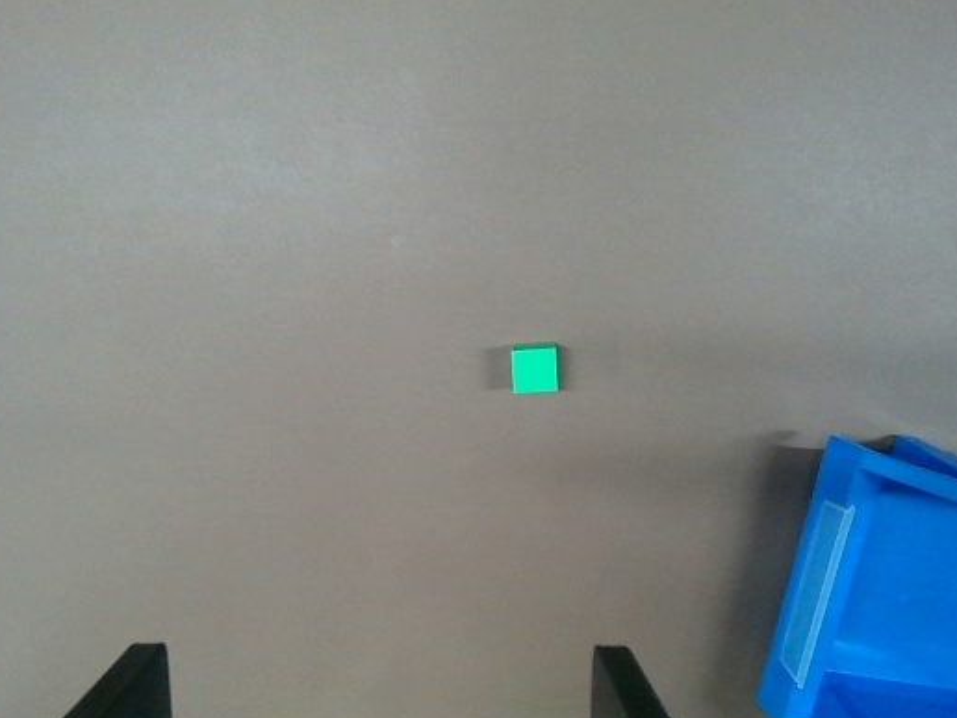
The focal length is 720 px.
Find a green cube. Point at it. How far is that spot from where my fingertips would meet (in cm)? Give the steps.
Where the fingertips would meet: pixel (381, 693), depth ≈ 16.4 cm
Green cube: pixel (535, 362), depth ≈ 57.5 cm
Ahead = object depth - fingertip depth = 57.5 - 16.4 = 41.1 cm
Right of the fingertips ≈ 9.7 cm
Down from the fingertips ≈ -10.9 cm
Distance = √(ahead² + right² + down²) = √(41.1² + 9.7² + (-10.9)²) = 43.6 cm
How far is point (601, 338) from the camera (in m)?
0.594
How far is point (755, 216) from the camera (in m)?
0.559
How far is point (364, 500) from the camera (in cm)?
64.7
